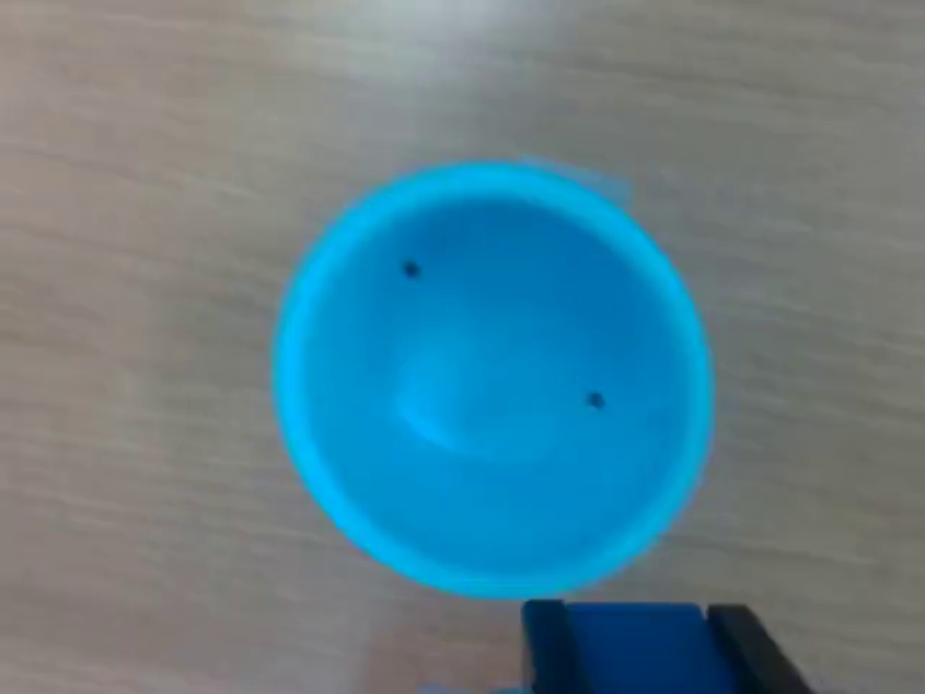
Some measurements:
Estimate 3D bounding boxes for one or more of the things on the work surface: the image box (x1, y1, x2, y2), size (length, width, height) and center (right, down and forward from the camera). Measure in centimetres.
1. blue bowl: [273, 163, 713, 599]; [9.9, 9.6, 7.6]; [0.9, 0.2, 23.5] cm

